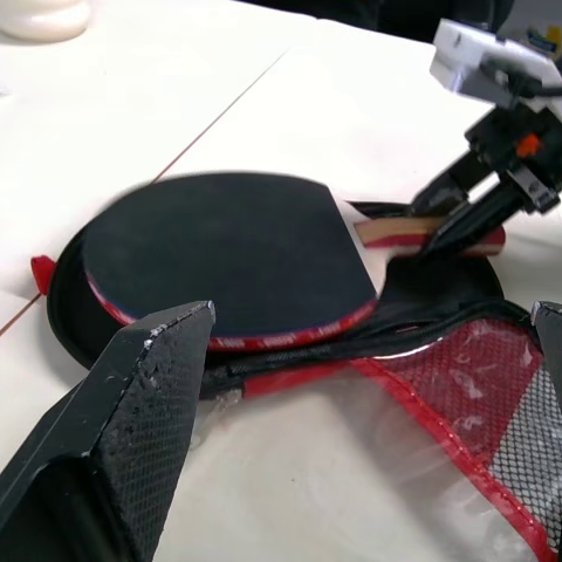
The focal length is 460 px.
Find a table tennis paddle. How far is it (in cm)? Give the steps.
Position in the image: (231, 256)
Edges: (82, 255), (385, 267)
Apparent span = sqrt((385 - 82)**2 + (267 - 255)**2) = 303 px
Physical span ~ 16.5 cm
Depth = focal length * physical span / apparent span = 460 * 16.5 / 303 = 25.0 cm
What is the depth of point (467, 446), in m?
0.214
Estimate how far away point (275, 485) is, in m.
0.208
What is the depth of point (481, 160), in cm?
27.2
